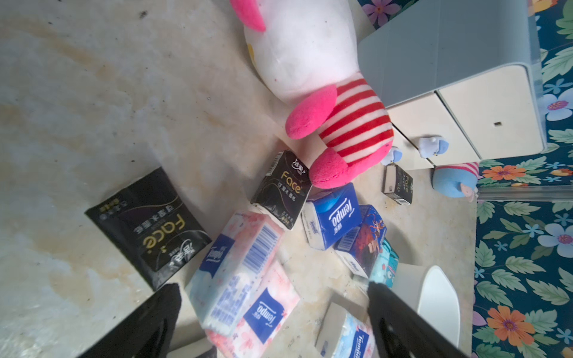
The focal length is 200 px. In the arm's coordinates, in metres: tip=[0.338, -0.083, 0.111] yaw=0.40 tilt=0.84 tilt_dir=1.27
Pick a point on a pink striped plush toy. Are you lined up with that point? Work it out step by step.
Pink striped plush toy: at (299, 34)
Going straight down, the gripper lands at: (236, 269)
Offset right in the picture ≈ 0.032 m
Offset up in the picture ≈ 0.157 m
Picture right, in the arm's axes = (cos(yaw), sin(yaw)) = (cos(0.40), sin(0.40)) = (0.921, 0.389)
Picture up, in the arm's axes = (-sin(yaw), cos(yaw)) = (-0.389, 0.921)
Move = offset right × picture right + offset up × picture up = 0.032 × (0.921, 0.389) + 0.157 × (-0.389, 0.921) = (-0.032, 0.157) m
New position = tip + move = (0.338, -0.083) + (-0.032, 0.157) = (0.306, 0.074) m
Distance to move = √((-0.032)² + 0.157²) = 0.160 m
Lined up (within 0.02 m)? 0.160 ≥ 0.02, so no
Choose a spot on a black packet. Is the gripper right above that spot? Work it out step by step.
Black packet: at (144, 218)
Going straight down, the gripper lands at: (236, 269)
Offset right in the picture ≈ -0.053 m
Offset up in the picture ≈ 0.032 m
Picture right, in the arm's axes = (cos(yaw), sin(yaw)) = (cos(0.40), sin(0.40)) = (0.921, 0.389)
Picture up, in the arm's axes = (-sin(yaw), cos(yaw)) = (-0.389, 0.921)
Move = offset right × picture right + offset up × picture up = -0.053 × (0.921, 0.389) + 0.032 × (-0.389, 0.921) = (-0.061, 0.009) m
New position = tip + move = (0.338, -0.083) + (-0.061, 0.009) = (0.277, -0.074) m
Distance to move = √((-0.061)² + 0.009²) = 0.062 m
Lined up (within 0.02 m)? 0.062 ≥ 0.02, so no
